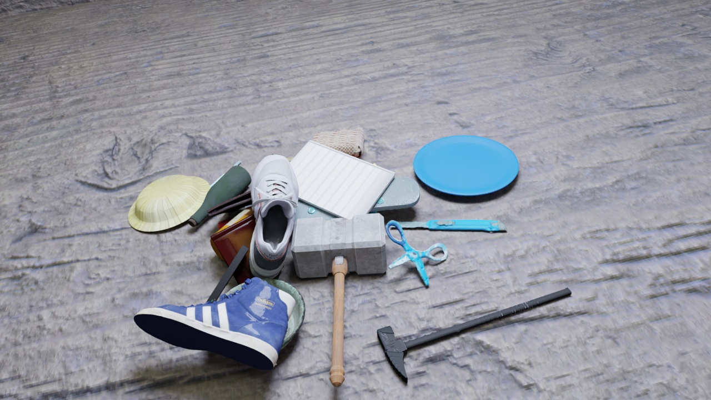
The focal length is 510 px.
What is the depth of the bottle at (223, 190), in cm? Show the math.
Edge pixels: (188, 221), (248, 172)
Physical size parallel to the image plane ~ 16.6 cm
Size in the image = sqrt((248 - 188)**2 + (221 - 172)**2) = 77 px
Distance = focal length * physical size / size in the image = 510 * 16.6 / 77 = 109.9 cm
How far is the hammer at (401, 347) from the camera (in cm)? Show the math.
Edge pixels: (377, 336), (571, 294)
Physical size parallel to the image plane ~ 31.2 cm
Size in the image = sqrt((571 - 377)**2 + (336 - 294)**2) = 198 px
Distance = focal length * physical size / size in the image = 510 * 31.2 / 198 = 80.4 cm
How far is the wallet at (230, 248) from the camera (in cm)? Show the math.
Edge pixels: (242, 218), (241, 283)
Physical size parallel to the image plane ~ 11.7 cm
Size in the image = sqrt((242 - 241)**2 + (283 - 218)**2) = 65 px
Distance = focal length * physical size / size in the image = 510 * 11.7 / 65 = 91.8 cm
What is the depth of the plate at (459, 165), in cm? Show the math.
Edge pixels: (413, 165), (519, 165)
Physical size parallel to the image plane ~ 23.2 cm
Size in the image = 519 - 413 = 106 px
Distance = focal length * physical size / size in the image = 510 * 23.2 / 106 = 111.6 cm
